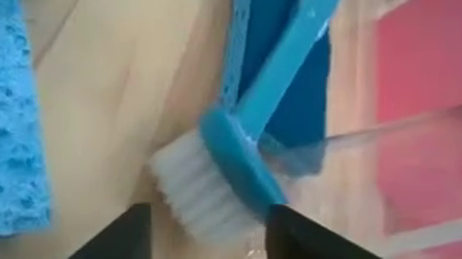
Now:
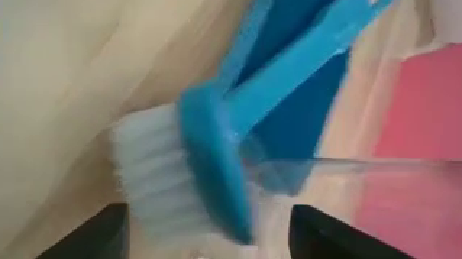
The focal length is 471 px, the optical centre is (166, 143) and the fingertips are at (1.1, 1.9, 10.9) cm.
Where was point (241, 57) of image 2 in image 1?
[236, 69]
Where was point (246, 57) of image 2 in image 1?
[241, 68]
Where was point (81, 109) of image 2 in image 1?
[122, 155]
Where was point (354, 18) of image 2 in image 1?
[323, 2]
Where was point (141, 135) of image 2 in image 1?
[176, 165]
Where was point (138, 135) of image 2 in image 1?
[173, 165]
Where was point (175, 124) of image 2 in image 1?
[201, 147]
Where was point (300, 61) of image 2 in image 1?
[288, 57]
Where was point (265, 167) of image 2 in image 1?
[286, 156]
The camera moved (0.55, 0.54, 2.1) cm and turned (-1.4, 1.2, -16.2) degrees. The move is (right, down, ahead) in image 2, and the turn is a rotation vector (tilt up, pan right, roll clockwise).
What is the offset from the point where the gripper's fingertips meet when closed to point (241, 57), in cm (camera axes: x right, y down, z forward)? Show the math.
In image 1: (236, 69)
Lens distortion: small, but the shift is too small to rely on once the turn is undone
Depth ~ 17.9 cm
Right of the camera = (x - centre x) * depth / focal length = (241 - 166) * 17.9 / 471 = 2.9 cm
Down from the camera = (y - centre y) * depth / focal length = (57 - 143) * 17.9 / 471 = -3.3 cm
Offset = (right, down, depth) - fingertips = (2.9, -3.3, 17.9) - (1.1, 1.9, 10.9) = (1.8, -5.2, 7.0) cm
Between the fingers? no
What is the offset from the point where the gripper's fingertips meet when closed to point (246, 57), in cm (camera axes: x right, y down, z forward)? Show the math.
In image 1: (241, 68)
Lens distortion: small
Without the rotation = (241, 68) rotated by (1.4, -1.2, 16.2) degrees = (251, 79)
Disparity in y = 79 - 57 = 22 px
Pixels from centre = 79 - 143 = -64 px
Depth = (focal length * move down - pixels from centre * move ahead) / disparity = (471 * 0.54 - (-64) * 2.1) / 22 = (254.34 - (-134.4)) / 22 = 388.74 / 22 = 17.7 cm
Right of the camera = (x - centre x) * depth / focal length = (246 - 166) * 17.7 / 471 = 3.0 cm
Down from the camera = (y - centre y) * depth / focal length = (57 - 143) * 17.7 / 471 = -3.2 cm
Offset = (right, down, depth) - fingertips = (3.0, -3.2, 17.7) - (1.1, 1.9, 10.9) = (1.9, -5.1, 6.8) cm
Between the fingers? no
